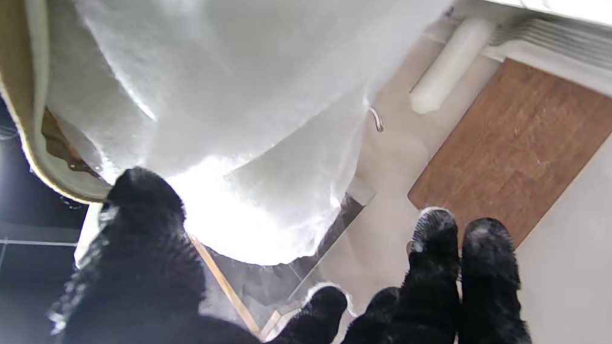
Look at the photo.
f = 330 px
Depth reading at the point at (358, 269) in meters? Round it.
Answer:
0.5 m or so.
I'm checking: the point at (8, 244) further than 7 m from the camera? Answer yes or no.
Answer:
no
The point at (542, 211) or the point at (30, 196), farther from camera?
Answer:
It would be the point at (30, 196).
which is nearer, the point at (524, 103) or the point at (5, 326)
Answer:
I'd say the point at (524, 103).
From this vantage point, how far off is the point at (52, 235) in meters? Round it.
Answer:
That's 3.0 m.
